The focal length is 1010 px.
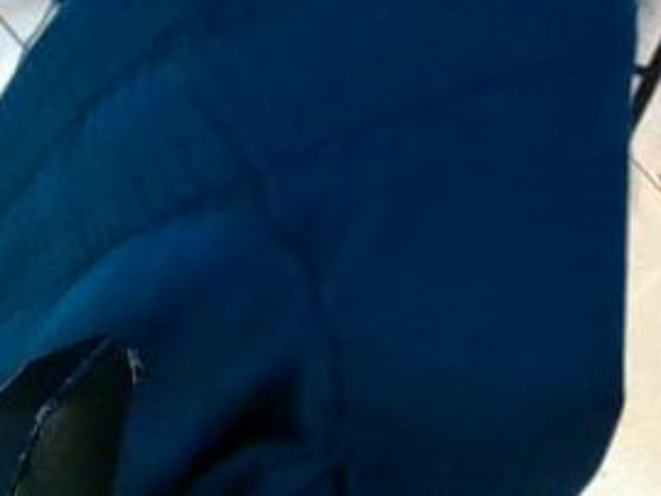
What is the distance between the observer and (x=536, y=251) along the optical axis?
10.7 centimetres

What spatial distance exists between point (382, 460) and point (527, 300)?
2.4 centimetres

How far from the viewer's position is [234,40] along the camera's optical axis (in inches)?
4.40

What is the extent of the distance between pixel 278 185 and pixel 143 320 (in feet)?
0.073

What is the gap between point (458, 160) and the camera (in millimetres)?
105

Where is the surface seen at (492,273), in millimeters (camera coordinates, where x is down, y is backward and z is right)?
(3, -108, 18)

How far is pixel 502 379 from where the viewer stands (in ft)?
0.369

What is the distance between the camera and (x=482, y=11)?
3.89 inches

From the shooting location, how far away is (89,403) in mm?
94

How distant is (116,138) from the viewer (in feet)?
0.414

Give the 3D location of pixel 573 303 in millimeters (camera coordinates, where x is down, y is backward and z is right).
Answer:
(6, -110, 27)

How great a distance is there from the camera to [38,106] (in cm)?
13.5

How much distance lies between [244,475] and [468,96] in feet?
0.161

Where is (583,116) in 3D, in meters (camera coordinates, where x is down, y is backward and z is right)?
(-0.013, -0.101, 0.026)

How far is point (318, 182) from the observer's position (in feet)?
0.340

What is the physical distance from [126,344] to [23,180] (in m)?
0.034
